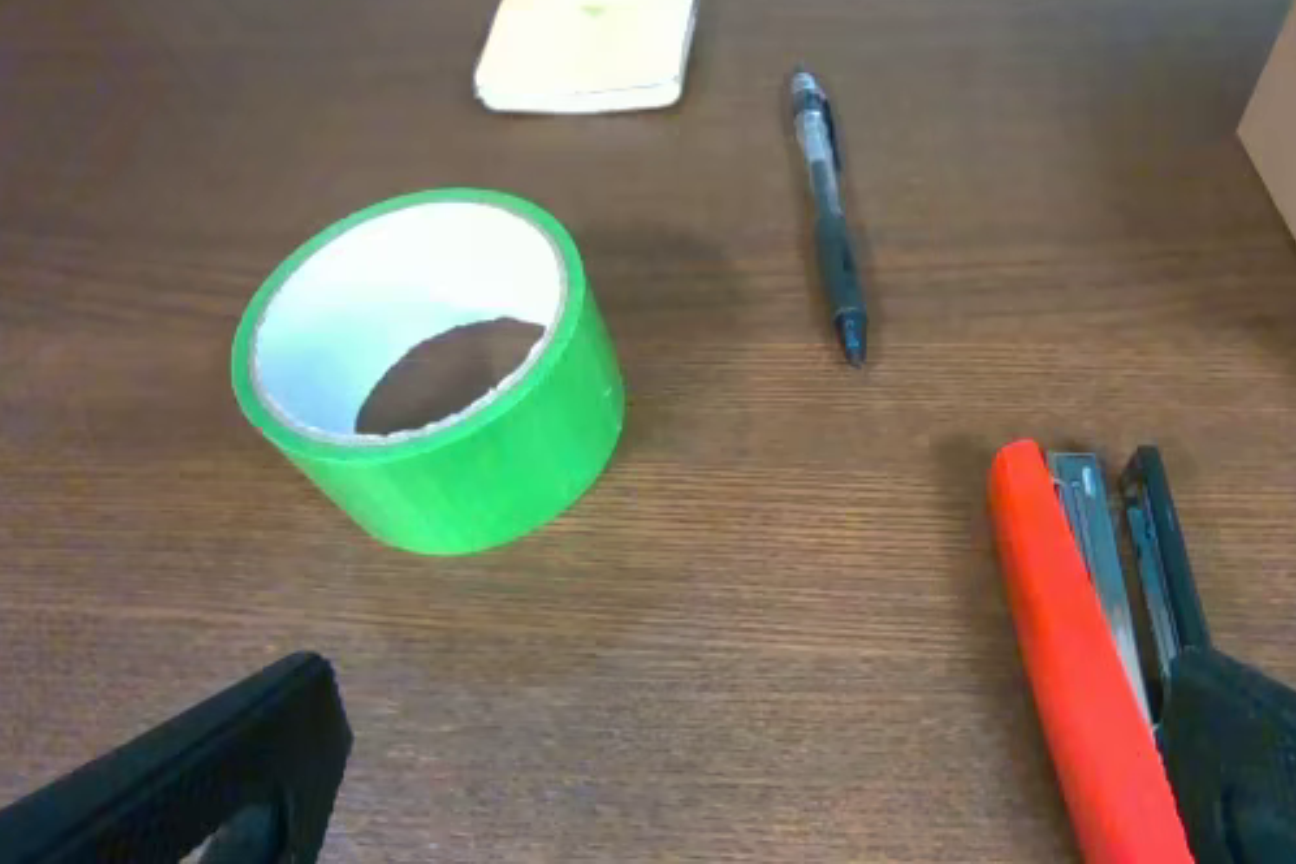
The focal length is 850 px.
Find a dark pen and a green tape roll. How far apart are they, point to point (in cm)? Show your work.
Dark pen: pixel (810, 110), depth: about 31.2 cm
Green tape roll: pixel (441, 261), depth: about 24.6 cm
Offset in the image plane: about 13.0 cm
Depth offset = 31.2 - 24.6 = 6.6 cm
Total distance = sqrt(offset in the image plane^2 + depth offset^2) = sqrt(13.0^2 + 6.6^2) = 14.6 cm
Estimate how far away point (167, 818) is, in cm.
6.7
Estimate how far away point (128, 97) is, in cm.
36.5
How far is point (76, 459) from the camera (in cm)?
25.5
